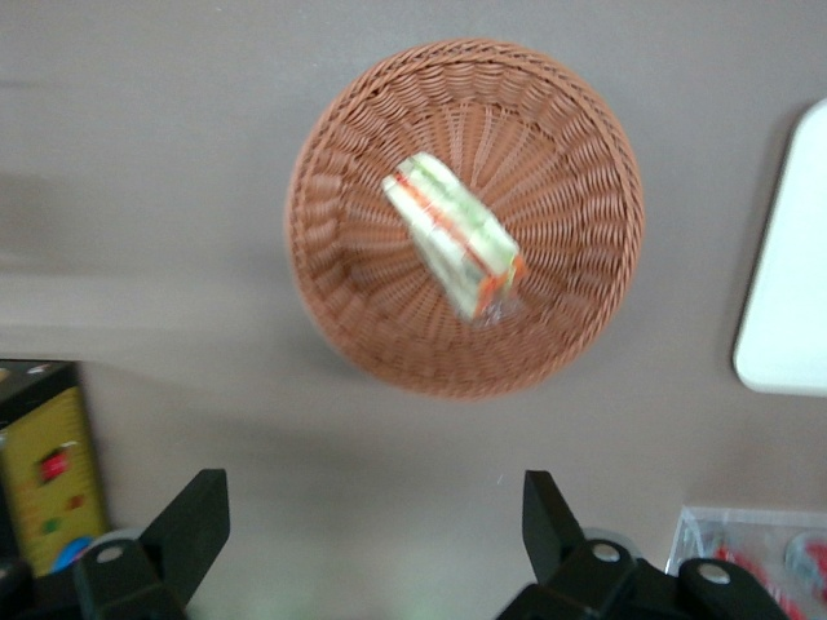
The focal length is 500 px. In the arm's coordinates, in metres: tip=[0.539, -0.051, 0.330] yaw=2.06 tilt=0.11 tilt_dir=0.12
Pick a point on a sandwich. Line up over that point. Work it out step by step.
Sandwich: at (452, 233)
Where the gripper would land: (415, 282)
Gap right in the picture ~ 0.031 m
Gap up in the picture ~ 0.055 m
Picture right, in the arm's axes = (cos(yaw), sin(yaw)) = (cos(2.06), sin(2.06)) = (-0.470, 0.883)
Picture up, in the arm's axes = (-sin(yaw), cos(yaw)) = (-0.883, -0.470)
Move = gap right * picture right + gap up * picture up = 0.031 * (-0.470, 0.883) + 0.055 * (-0.883, -0.470) = (-0.063, 0.002) m
Target = tip + move = (0.539, -0.051) + (-0.063, 0.002) = (0.476, -0.049) m
Distance to move = sqrt((-0.063)**2 + 0.002**2) = 0.063 m
Lined up already (within 0.02 m)? 0.063 >= 0.02, so no
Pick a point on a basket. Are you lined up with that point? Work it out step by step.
Basket: at (569, 167)
Where the gripper would land: (415, 282)
Gap right in the picture ~ 0.135 m
Gap up in the picture ~ 0.102 m
Picture right, in the arm's axes = (cos(yaw), sin(yaw)) = (cos(2.06), sin(2.06)) = (-0.470, 0.883)
Picture up, in the arm's axes = (-sin(yaw), cos(yaw)) = (-0.883, -0.470)
Move = gap right * picture right + gap up * picture up = 0.135 * (-0.470, 0.883) + 0.102 * (-0.883, -0.470) = (-0.154, 0.071) m
Target = tip + move = (0.539, -0.051) + (-0.154, 0.071) = (0.385, 0.020) m
Distance to move = sqrt((-0.154)**2 + 0.071**2) = 0.170 m
Lined up (within 0.02 m)? 0.170 >= 0.02, so no
